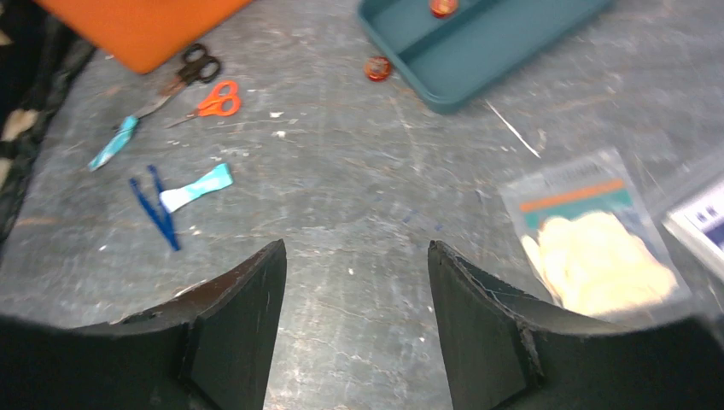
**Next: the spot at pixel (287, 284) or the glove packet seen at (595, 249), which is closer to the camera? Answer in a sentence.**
The glove packet seen at (595, 249) is nearer the lens.

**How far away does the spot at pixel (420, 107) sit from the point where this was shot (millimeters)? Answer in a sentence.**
That's 350 mm.

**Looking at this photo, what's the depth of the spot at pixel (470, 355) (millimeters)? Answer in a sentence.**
The spot at pixel (470, 355) sits about 93 mm away.

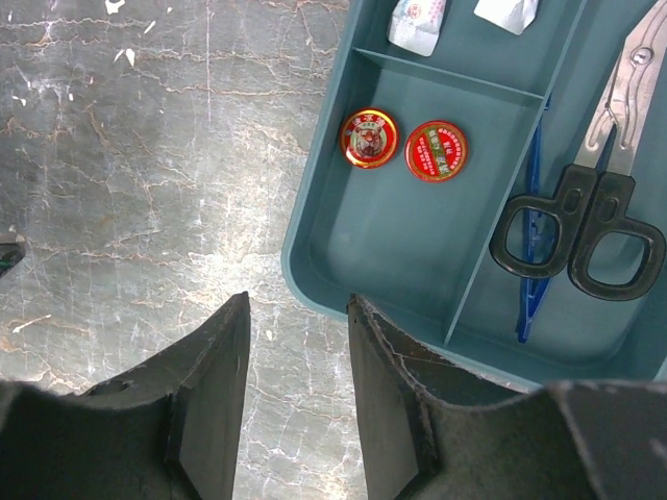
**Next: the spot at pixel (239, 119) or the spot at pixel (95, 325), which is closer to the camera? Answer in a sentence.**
The spot at pixel (239, 119) is nearer the lens.

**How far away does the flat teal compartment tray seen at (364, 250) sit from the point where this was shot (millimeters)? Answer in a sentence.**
That's 216 mm.

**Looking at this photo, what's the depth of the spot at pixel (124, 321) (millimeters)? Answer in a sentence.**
The spot at pixel (124, 321) sits about 251 mm away.

